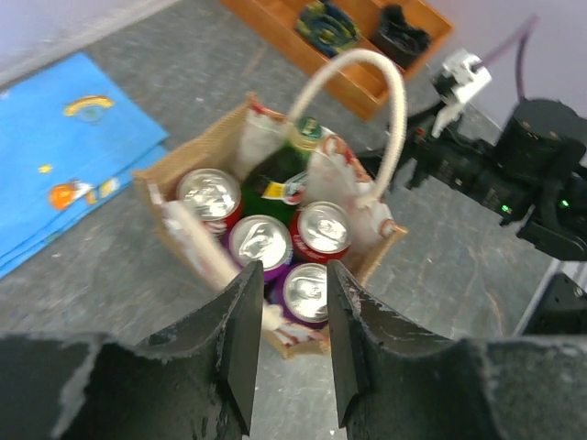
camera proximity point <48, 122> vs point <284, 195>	point <284, 195>
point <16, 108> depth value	0.420 metres
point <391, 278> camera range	0.474 metres
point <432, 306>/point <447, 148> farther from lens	point <432, 306>
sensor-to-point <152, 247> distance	0.415 metres
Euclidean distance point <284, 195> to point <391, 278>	0.211 metres
